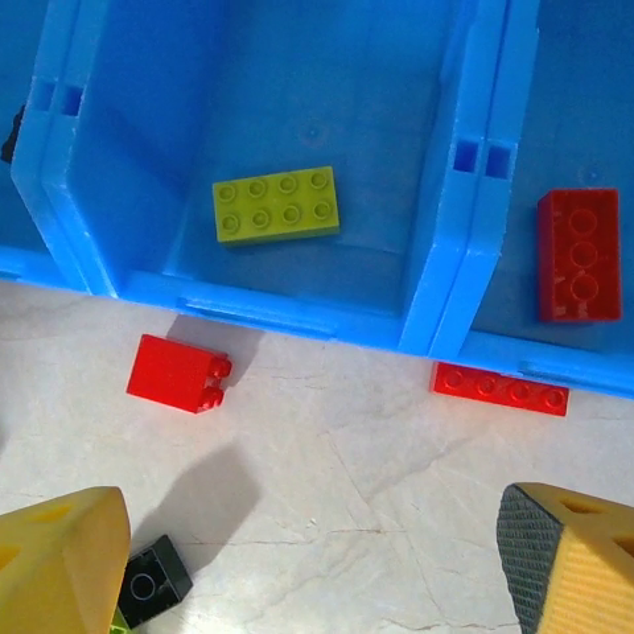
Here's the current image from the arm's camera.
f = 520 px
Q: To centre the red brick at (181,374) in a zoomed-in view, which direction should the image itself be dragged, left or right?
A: Right
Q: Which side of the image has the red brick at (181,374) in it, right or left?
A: Left
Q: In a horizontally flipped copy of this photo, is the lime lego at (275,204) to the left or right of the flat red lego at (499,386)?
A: Right
